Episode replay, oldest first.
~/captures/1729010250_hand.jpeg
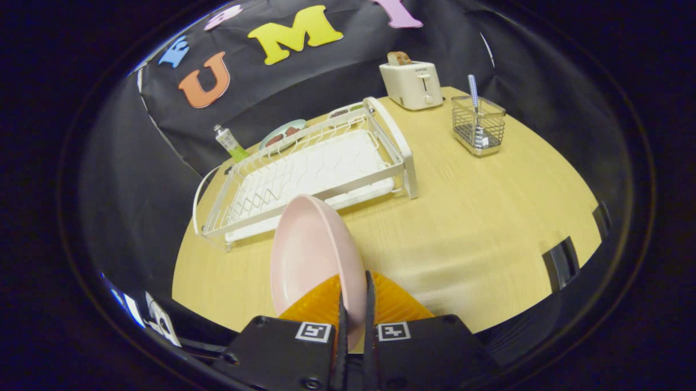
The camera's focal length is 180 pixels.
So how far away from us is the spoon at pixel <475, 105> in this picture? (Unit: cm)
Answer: about 24.7 cm
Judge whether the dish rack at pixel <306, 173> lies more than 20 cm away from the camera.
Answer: yes
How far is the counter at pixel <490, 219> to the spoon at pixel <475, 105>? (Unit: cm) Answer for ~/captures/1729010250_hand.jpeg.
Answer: about 25.0 cm
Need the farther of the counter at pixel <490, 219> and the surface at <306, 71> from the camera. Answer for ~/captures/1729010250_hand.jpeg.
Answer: the surface at <306, 71>
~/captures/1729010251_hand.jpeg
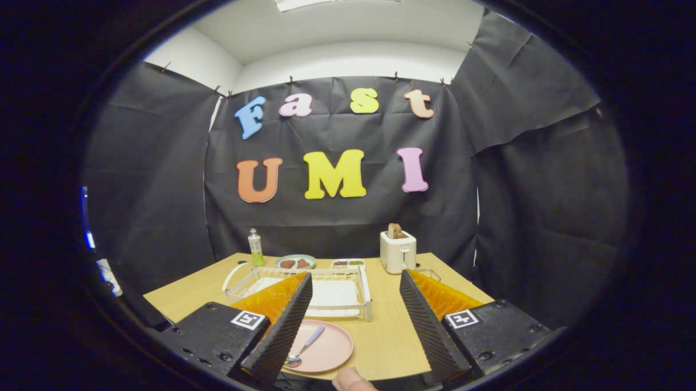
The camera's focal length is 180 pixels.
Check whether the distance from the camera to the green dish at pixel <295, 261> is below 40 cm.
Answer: no
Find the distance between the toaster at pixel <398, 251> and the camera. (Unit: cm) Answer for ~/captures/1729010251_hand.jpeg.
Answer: about 67.3 cm
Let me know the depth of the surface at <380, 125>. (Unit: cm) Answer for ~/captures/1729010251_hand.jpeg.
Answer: about 108.3 cm
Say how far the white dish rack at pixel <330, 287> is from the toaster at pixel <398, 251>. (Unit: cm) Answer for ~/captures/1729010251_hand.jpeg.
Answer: about 30.4 cm
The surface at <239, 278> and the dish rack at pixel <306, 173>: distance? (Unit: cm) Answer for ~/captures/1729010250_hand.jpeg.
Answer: about 29.6 cm
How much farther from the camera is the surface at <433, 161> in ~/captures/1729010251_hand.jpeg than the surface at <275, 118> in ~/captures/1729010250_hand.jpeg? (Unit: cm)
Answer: 30.4 cm
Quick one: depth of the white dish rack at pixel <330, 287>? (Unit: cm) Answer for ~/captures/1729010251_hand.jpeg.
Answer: about 55.5 cm
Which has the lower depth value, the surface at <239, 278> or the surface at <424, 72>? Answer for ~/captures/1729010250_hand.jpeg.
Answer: the surface at <239, 278>
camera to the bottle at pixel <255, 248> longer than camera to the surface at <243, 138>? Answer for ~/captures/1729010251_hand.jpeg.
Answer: no
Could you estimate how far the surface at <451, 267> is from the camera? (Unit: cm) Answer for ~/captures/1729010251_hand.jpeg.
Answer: about 96.6 cm
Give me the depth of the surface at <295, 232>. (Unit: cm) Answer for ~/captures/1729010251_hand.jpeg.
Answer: about 101.9 cm
